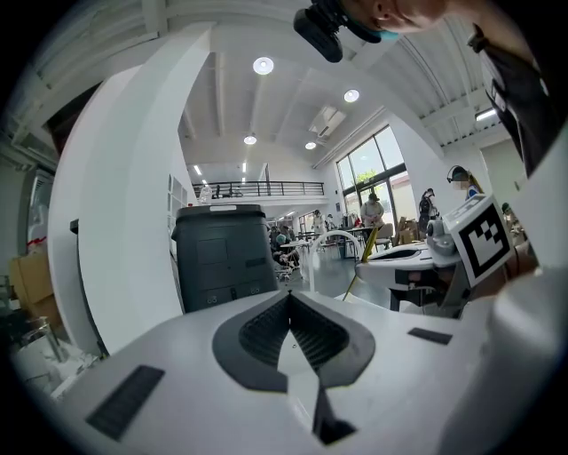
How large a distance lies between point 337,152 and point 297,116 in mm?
2324

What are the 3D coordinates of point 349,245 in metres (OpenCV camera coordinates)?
(1.663, 0.519, 3.320)

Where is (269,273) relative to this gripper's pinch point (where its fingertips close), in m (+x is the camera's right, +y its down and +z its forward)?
(-0.107, 0.226, 0.653)

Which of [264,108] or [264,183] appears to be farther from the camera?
[264,183]

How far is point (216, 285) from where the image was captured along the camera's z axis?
60.4cm

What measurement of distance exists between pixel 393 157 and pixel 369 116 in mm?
1578

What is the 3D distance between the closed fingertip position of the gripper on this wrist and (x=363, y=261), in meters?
0.124

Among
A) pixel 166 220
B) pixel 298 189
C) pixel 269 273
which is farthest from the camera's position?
pixel 298 189

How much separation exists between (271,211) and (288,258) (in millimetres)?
3641

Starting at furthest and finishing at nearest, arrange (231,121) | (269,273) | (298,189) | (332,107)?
(298,189), (231,121), (332,107), (269,273)

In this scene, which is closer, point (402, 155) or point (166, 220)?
point (166, 220)

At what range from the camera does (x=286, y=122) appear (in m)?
4.435

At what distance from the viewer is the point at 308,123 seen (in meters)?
4.510

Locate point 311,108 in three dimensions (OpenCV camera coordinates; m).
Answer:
(0.922, -4.190, 3.840)

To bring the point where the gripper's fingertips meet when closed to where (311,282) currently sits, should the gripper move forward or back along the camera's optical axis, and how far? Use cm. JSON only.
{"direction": "forward", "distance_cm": 34.8}

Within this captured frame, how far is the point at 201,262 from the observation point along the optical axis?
1.941 feet

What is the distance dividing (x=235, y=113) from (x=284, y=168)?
3.128 meters

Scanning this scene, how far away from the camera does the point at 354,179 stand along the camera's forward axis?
524.0cm

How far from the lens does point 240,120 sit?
4260 mm

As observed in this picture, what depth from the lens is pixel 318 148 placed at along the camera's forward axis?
19.430ft

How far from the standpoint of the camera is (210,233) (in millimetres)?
629

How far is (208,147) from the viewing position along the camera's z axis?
4701 mm

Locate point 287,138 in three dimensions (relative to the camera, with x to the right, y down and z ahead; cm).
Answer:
(8.3, -389.1, 530.9)

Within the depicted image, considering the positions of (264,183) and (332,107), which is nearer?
(332,107)

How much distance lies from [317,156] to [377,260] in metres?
7.065

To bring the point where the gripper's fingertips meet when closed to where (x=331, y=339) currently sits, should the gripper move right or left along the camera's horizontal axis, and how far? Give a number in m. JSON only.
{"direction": "right", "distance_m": 0.017}

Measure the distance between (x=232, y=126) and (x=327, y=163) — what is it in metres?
4.663
